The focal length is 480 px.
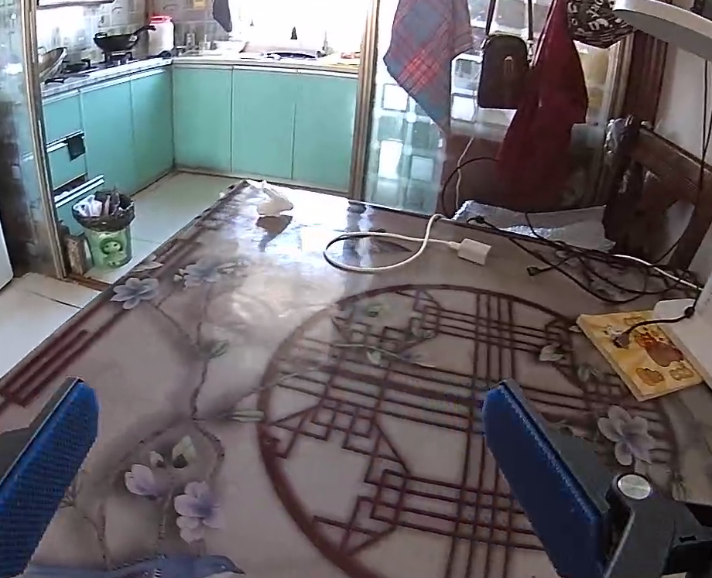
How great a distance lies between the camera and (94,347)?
1.433ft

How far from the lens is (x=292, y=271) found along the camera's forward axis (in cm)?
60.9

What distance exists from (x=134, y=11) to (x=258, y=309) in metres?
3.337

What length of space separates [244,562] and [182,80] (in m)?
2.968

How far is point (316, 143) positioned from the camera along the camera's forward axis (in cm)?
274.5

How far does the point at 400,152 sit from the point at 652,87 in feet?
2.381

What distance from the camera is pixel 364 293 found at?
0.585 metres

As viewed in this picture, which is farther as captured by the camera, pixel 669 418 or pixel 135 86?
pixel 135 86

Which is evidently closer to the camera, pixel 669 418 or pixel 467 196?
pixel 669 418

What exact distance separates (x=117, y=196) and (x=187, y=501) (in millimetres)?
1892

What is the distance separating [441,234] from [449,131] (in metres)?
0.515

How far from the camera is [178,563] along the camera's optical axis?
271mm

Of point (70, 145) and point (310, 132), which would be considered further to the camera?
point (310, 132)

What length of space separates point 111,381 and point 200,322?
0.416ft

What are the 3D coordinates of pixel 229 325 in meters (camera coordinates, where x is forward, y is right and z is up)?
(0.504, -0.137, -0.041)

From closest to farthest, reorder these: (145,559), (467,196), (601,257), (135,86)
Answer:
1. (145,559)
2. (601,257)
3. (467,196)
4. (135,86)

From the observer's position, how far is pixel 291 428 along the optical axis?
395mm

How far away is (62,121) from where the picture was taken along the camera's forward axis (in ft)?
5.931

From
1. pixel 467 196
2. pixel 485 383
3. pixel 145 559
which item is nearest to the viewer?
pixel 145 559

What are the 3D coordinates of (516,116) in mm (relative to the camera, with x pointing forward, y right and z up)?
(1064, 403, 409)

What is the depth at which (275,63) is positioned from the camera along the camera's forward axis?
8.288 feet

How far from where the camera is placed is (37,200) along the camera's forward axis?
1628 mm

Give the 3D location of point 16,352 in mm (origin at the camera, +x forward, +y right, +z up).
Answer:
(1376, -1195, -253)
